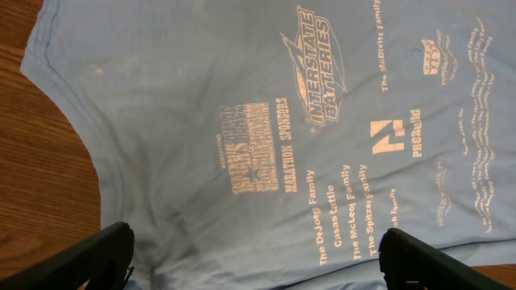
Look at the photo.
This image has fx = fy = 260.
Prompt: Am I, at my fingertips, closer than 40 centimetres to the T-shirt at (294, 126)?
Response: Yes.

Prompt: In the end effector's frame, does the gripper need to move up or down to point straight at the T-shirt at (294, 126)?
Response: Down.

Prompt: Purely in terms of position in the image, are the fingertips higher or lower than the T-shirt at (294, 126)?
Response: Lower.

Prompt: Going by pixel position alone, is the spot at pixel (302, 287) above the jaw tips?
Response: No.

